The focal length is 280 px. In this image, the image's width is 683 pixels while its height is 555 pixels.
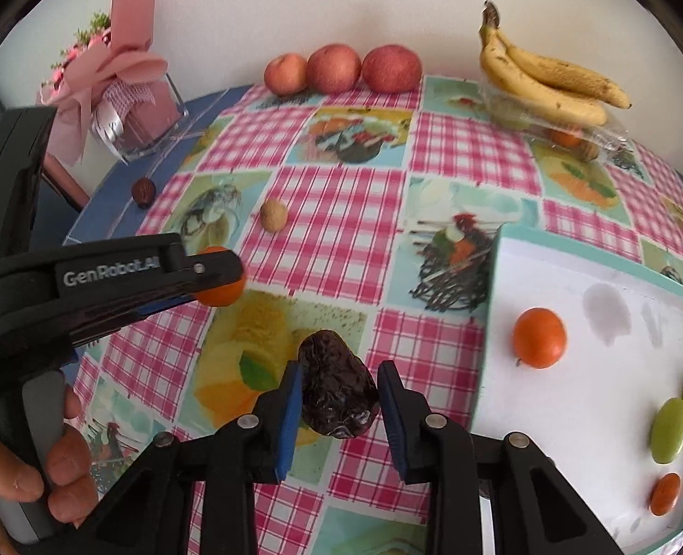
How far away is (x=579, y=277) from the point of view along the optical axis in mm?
160

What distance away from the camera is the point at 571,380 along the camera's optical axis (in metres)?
0.130

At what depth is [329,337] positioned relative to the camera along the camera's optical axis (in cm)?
13.5

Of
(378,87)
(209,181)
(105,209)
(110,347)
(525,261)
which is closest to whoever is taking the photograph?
(525,261)

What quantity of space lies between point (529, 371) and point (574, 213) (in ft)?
0.499

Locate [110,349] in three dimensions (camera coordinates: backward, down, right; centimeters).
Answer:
(-20.4, 6.7, -22.9)

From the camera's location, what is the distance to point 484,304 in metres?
0.170

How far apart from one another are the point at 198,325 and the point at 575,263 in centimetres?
29.3

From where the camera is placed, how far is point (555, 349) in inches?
4.73

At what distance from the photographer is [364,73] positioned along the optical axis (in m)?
0.297

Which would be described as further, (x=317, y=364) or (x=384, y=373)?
(x=317, y=364)

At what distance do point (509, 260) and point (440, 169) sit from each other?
101 millimetres

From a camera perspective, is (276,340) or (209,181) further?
(209,181)

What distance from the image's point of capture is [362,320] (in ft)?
0.589

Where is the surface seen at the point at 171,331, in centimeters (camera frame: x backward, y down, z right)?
(-20.0, 4.2, -14.1)

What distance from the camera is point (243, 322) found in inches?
7.60

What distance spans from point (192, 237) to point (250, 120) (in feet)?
0.635

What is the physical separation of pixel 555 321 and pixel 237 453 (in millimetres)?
165

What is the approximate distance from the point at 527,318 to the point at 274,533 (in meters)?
0.202

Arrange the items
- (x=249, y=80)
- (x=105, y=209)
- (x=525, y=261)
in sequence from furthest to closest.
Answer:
1. (x=249, y=80)
2. (x=105, y=209)
3. (x=525, y=261)

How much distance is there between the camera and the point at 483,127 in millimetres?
254

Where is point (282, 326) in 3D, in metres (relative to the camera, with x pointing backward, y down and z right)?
(-0.187, 0.033, -0.040)

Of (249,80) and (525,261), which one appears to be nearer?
(525,261)
